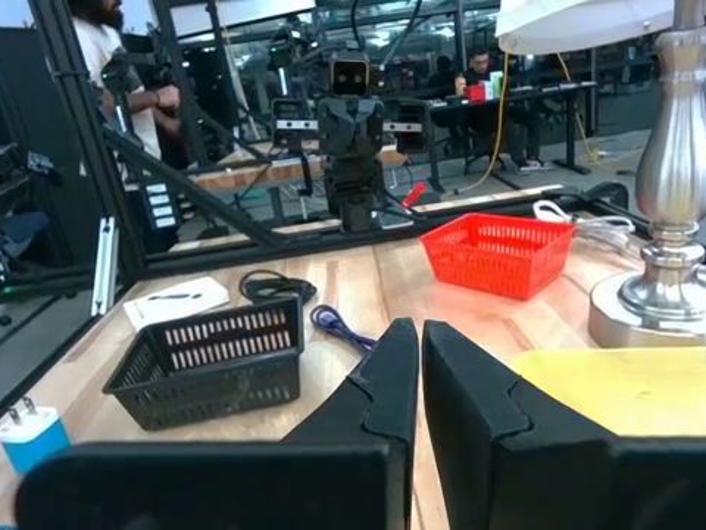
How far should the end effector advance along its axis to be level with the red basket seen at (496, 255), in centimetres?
Roughly 39.3 cm
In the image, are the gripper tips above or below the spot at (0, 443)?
Above
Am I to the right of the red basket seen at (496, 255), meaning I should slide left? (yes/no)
No
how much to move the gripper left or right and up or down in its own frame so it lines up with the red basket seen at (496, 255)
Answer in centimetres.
Right by 11.2 cm, down by 11.7 cm
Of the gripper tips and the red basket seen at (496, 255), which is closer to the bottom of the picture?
The gripper tips
